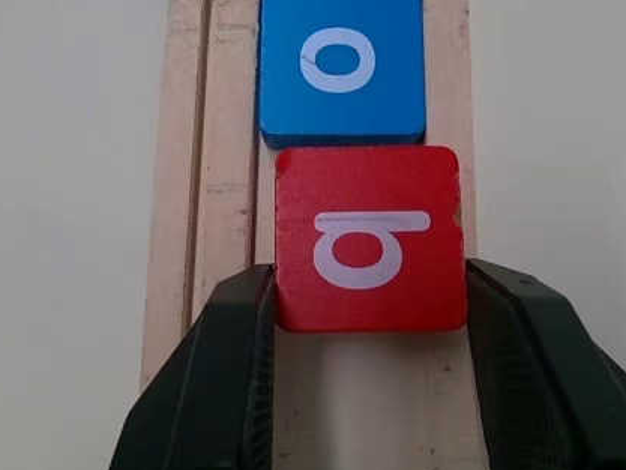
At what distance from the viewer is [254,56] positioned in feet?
0.374

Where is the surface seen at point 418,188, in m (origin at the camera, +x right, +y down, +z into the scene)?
(0.017, -0.007, 0.094)

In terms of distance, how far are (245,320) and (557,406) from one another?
0.039 metres

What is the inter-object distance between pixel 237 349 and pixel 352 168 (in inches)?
1.46

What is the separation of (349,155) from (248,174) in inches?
0.94

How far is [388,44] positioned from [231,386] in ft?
0.232

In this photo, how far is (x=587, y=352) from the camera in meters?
0.069

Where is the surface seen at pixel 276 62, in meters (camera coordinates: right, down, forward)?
(-0.007, -0.032, 0.107)

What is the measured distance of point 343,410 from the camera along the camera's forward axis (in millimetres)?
102

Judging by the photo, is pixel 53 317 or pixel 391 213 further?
pixel 53 317

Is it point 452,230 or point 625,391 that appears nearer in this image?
point 625,391

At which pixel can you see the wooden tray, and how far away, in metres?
(219,167), 0.112 metres

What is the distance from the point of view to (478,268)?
0.315 feet

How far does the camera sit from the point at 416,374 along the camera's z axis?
101 mm

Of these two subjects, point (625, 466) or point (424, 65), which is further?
point (424, 65)

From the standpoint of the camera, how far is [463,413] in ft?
0.330

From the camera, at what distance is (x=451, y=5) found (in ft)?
0.385

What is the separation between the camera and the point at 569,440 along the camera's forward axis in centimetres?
6.2
